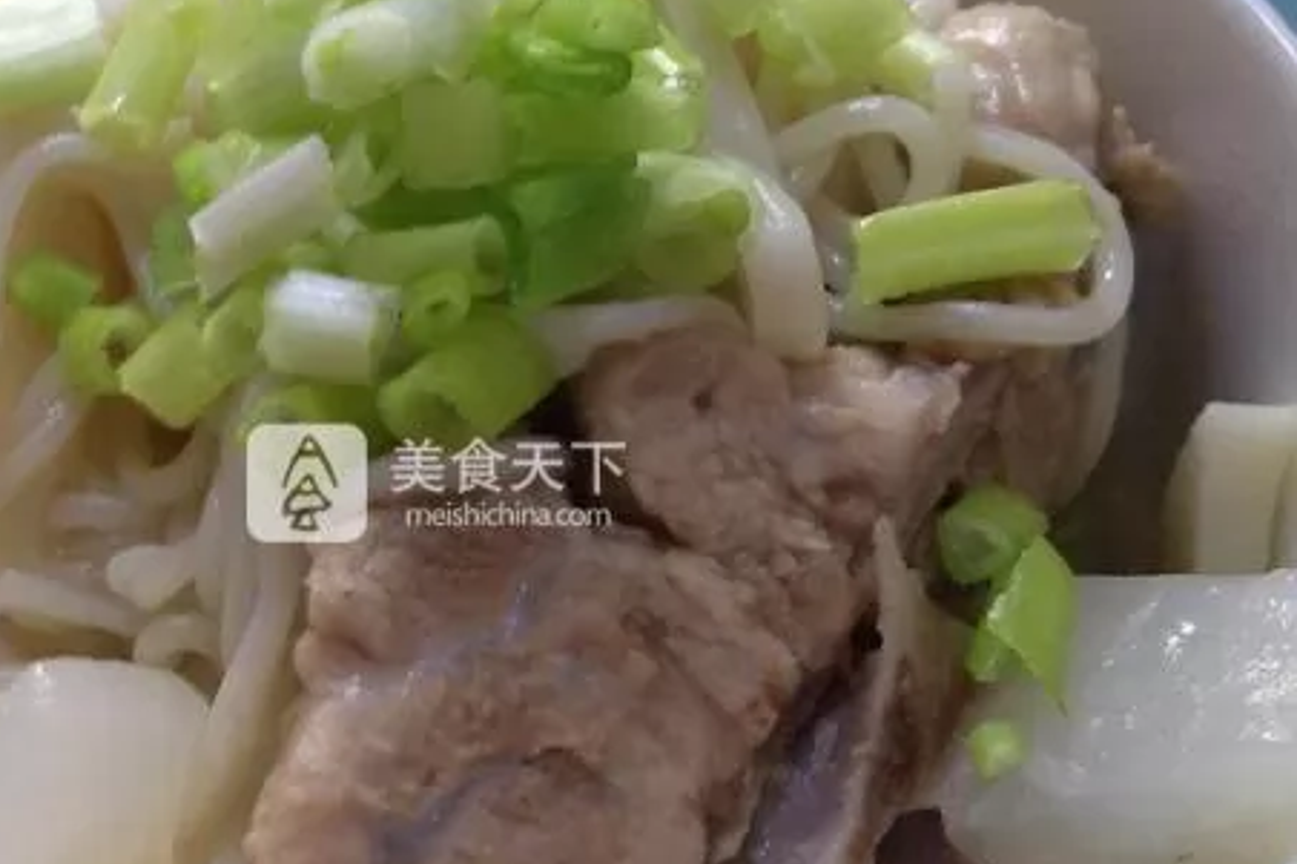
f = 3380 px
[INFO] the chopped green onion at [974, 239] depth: 0.288 meters.
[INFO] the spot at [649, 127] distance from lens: 0.278 meters.
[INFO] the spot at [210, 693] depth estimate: 0.295 meters.
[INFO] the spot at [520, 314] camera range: 0.278 meters.
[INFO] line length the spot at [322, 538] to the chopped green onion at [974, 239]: 0.061 meters.
